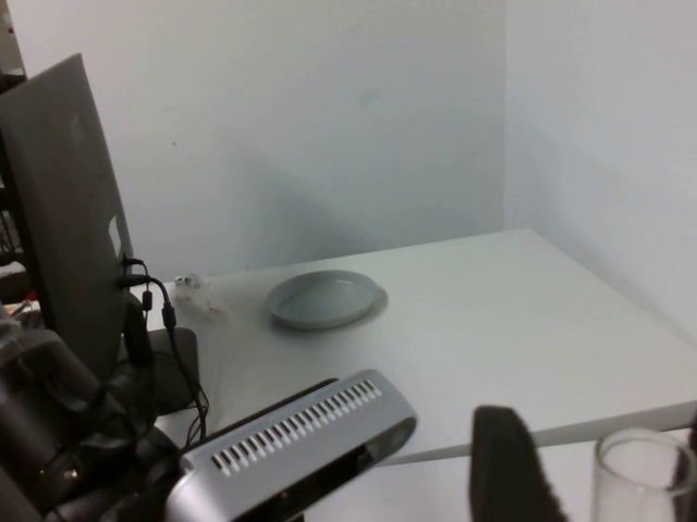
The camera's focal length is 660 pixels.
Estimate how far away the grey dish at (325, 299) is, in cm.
93.7
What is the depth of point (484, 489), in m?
0.084
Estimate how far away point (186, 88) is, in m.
1.087
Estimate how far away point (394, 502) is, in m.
0.576
